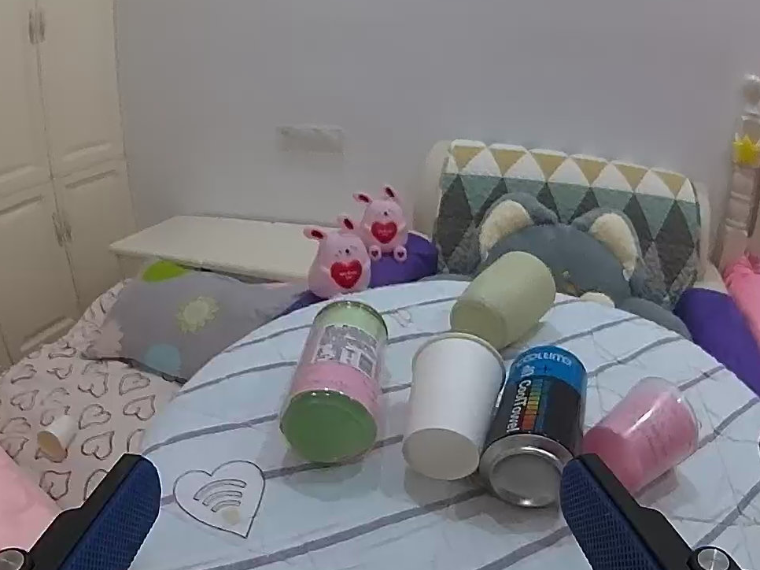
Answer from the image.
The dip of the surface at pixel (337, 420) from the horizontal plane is 87°.
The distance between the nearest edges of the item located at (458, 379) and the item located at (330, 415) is 1.9 cm.
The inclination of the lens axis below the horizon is 24°.
